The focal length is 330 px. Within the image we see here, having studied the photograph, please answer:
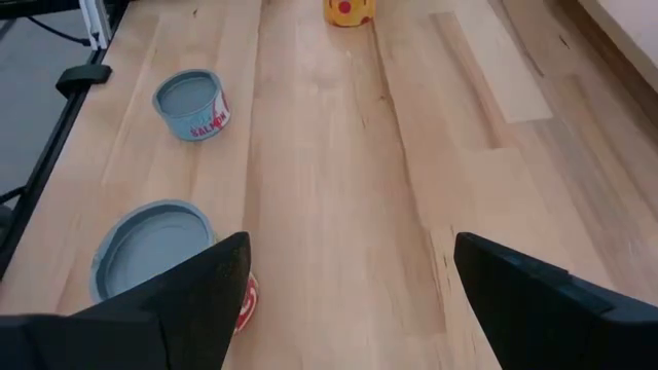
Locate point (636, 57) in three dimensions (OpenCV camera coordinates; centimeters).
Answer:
(24.7, -10.4, 26.3)

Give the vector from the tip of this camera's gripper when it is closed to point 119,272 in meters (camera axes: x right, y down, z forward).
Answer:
(-0.118, 0.026, 0.061)

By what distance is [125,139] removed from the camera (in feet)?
1.082

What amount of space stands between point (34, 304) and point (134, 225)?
0.485 feet

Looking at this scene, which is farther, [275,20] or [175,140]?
[275,20]

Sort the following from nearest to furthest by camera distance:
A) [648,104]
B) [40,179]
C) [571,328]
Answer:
[571,328] < [648,104] < [40,179]

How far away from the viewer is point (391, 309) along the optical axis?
220 millimetres

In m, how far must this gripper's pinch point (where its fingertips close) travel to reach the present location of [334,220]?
0.150

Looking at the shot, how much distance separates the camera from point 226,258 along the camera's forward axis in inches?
3.35

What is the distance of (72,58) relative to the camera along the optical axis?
423mm

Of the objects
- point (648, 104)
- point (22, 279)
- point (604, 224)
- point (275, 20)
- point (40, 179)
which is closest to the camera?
point (604, 224)

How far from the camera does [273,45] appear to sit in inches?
15.14

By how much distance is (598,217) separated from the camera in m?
0.238

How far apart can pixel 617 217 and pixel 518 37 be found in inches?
8.35

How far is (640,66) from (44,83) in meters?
0.607

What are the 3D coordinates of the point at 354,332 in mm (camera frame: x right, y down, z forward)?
(17, 94, 215)

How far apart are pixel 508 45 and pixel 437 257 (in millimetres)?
250

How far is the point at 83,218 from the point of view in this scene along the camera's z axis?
28.4cm

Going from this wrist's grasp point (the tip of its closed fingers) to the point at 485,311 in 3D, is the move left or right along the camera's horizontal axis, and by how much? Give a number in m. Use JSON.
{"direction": "right", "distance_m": 0.033}

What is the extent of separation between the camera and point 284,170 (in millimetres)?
289

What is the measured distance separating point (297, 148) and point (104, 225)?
176 mm

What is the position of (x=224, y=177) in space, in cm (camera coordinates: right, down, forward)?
(-9.0, -0.9, 29.2)

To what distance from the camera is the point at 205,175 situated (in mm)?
295

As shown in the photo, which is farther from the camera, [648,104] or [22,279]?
[648,104]

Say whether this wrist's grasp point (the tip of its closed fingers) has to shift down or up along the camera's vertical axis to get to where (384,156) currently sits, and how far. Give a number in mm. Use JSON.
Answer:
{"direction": "up", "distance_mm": 45}

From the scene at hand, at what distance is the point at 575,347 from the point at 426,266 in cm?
17.4
